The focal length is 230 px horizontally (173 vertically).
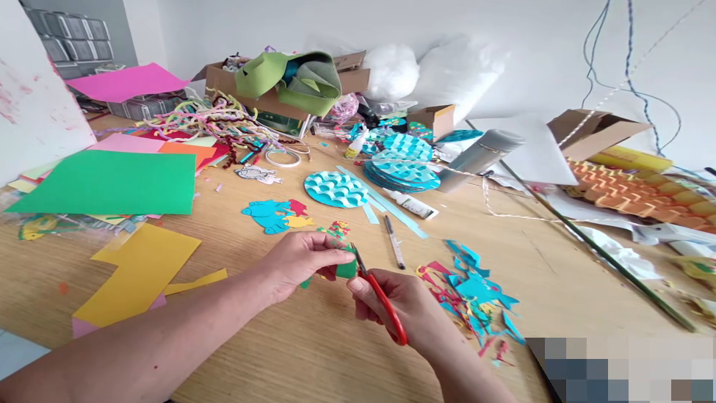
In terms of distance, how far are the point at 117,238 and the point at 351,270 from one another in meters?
0.316

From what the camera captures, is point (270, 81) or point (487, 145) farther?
point (487, 145)

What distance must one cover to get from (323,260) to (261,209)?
0.200 m

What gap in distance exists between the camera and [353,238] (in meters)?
0.433

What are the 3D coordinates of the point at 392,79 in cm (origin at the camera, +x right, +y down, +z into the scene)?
(12.2, -55.5, 81.9)

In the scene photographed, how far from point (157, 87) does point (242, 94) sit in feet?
1.063

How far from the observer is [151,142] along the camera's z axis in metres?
0.379

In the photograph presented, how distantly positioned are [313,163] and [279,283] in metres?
0.413

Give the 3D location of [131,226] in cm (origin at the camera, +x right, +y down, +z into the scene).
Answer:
(-32.0, 5.7, 25.9)

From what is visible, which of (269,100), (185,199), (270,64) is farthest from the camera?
(269,100)

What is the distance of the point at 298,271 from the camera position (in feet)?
0.770

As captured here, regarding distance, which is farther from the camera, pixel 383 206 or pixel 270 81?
pixel 383 206

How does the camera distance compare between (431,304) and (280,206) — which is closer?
(431,304)

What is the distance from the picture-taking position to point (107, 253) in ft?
0.747

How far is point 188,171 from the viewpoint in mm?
360

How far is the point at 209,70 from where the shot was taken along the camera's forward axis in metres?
0.454

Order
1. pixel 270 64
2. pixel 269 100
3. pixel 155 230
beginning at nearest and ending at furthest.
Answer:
pixel 155 230 → pixel 270 64 → pixel 269 100

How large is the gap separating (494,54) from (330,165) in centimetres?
74.0

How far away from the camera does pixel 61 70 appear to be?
32.6 centimetres

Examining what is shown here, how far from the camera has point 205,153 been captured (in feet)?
1.384

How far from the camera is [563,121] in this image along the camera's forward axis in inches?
41.01

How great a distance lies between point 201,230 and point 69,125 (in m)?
0.359

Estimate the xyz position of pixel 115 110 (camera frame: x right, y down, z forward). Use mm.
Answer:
(-625, -315, 407)
